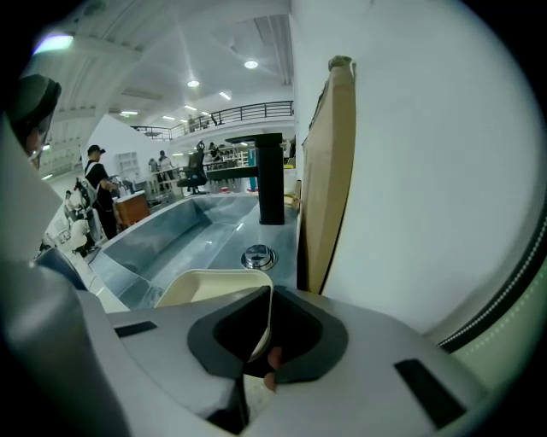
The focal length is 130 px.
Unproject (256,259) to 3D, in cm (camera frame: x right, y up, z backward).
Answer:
(-2.2, -5.4, -17.2)

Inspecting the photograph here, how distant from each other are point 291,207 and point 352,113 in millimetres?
290

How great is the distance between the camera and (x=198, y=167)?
2.147 metres

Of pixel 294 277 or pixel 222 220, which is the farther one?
pixel 222 220

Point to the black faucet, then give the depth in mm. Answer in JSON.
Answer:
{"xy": [269, 178], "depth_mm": 223}

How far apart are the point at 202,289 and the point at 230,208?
15.27 inches

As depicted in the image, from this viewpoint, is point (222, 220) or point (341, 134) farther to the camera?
point (222, 220)

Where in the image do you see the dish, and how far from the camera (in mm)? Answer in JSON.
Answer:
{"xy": [214, 287], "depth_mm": 155}

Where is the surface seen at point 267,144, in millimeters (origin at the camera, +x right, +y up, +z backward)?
(-8, 121, -188)

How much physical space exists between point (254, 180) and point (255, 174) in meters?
2.500

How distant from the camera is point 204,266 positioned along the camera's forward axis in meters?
0.329

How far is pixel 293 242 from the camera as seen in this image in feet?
0.710

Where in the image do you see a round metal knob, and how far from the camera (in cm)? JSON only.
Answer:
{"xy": [257, 255], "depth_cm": 17.7}

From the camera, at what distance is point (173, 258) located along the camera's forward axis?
34.7 centimetres

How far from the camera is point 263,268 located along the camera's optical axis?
169mm

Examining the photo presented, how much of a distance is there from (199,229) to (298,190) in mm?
791

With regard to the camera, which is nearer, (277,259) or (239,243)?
(277,259)

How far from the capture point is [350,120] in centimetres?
6.6

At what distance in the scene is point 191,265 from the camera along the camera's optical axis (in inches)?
13.06

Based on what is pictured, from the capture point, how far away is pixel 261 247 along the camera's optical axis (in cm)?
19.0
